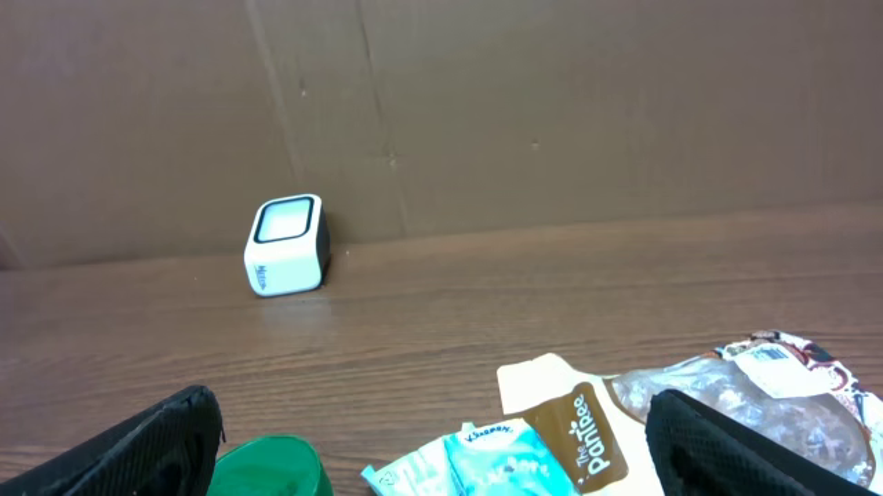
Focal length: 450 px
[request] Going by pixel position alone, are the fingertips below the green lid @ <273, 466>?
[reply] No.
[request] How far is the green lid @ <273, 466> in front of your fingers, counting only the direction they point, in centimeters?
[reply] Roughly 7.9 cm.
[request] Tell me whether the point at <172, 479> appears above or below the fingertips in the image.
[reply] Below.
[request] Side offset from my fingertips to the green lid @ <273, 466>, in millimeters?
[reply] Left: 79 mm.
